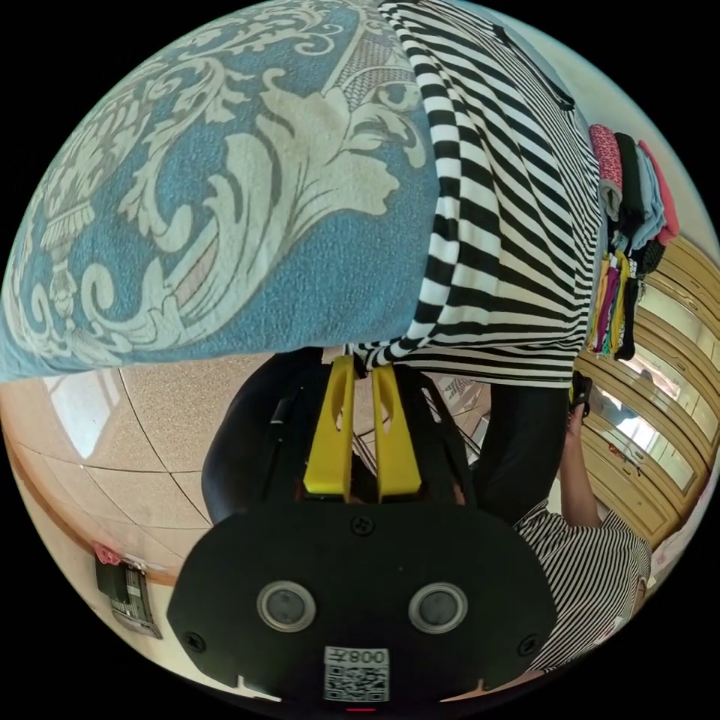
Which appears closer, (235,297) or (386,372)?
(235,297)

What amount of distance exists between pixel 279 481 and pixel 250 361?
1.885ft

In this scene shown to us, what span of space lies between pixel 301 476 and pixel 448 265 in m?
0.10

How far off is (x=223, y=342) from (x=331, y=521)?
0.232 ft

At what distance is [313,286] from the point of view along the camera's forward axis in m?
0.07

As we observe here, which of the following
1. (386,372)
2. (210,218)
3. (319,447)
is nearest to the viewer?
(210,218)

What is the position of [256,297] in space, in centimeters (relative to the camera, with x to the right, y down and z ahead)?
(-3.6, -2.3, 6.3)

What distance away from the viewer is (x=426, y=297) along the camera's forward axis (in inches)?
3.30

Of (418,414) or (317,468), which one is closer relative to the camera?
(317,468)

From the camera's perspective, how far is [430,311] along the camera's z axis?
0.287ft

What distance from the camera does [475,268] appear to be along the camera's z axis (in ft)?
0.27

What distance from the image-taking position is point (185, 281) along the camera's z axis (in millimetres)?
48

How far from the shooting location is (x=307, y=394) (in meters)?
0.09

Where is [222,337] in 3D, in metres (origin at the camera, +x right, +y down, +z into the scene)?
(-0.052, -0.010, 0.067)

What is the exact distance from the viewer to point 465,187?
63mm

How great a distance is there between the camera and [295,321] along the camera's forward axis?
75 mm

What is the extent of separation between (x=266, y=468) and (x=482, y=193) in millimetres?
142

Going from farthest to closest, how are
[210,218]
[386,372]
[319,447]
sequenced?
[386,372]
[319,447]
[210,218]

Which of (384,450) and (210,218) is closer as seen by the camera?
(210,218)

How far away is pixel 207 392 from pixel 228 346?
64.0 cm

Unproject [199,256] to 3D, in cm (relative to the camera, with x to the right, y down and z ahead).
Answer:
(-4.9, -3.3, 4.7)

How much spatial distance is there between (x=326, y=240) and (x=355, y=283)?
0.73 inches

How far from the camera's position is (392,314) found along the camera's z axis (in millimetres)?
86
